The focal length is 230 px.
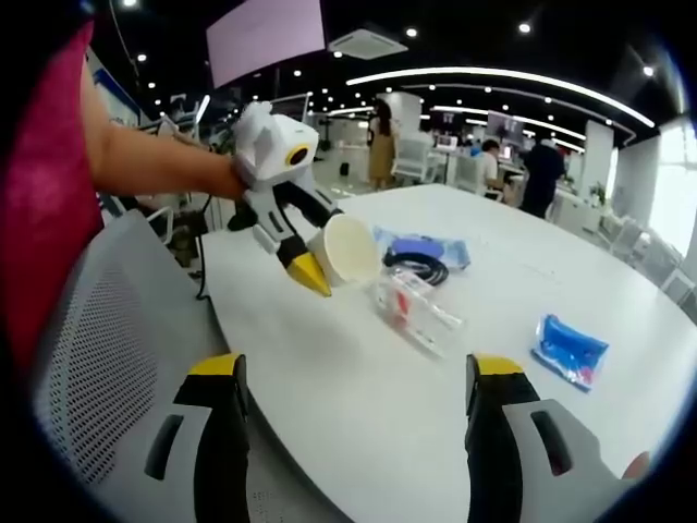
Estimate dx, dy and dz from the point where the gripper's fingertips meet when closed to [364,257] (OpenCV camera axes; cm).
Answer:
(-0.1, -5.4, 9.9)

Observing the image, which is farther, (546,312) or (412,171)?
(412,171)

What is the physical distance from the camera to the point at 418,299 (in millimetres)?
268

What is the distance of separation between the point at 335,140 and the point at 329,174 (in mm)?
928

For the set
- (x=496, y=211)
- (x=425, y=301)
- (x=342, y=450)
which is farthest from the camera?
(x=496, y=211)

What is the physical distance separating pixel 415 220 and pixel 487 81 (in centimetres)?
525.9

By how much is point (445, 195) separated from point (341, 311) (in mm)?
847

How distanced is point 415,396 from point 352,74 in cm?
577.8

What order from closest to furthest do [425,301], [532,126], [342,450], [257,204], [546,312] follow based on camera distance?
[342,450]
[257,204]
[425,301]
[546,312]
[532,126]

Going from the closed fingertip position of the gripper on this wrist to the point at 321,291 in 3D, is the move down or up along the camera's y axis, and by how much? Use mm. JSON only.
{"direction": "up", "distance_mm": 22}

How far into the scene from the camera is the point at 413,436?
0.162 metres

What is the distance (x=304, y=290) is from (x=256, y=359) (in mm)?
143

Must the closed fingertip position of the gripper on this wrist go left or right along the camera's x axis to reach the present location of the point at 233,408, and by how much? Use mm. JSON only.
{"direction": "left", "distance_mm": 56}

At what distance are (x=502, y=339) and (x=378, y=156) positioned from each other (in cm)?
318.7

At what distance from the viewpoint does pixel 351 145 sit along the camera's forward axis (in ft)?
16.675

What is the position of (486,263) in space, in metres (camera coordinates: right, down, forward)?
(0.286, 0.014, 0.443)

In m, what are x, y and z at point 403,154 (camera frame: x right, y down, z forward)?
(0.689, -1.432, 2.950)

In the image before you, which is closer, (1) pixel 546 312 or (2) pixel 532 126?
(1) pixel 546 312

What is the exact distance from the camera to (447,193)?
100.6cm

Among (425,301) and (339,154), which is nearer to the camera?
(425,301)

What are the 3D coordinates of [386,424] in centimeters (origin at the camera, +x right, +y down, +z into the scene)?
(3.0, 15.9, 17.5)

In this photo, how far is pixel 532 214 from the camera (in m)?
2.063

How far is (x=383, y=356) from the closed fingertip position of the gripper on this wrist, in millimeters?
140

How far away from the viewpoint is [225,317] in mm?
290

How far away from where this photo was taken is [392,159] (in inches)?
120.64

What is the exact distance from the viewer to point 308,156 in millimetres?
212

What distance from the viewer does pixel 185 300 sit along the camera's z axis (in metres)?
0.253
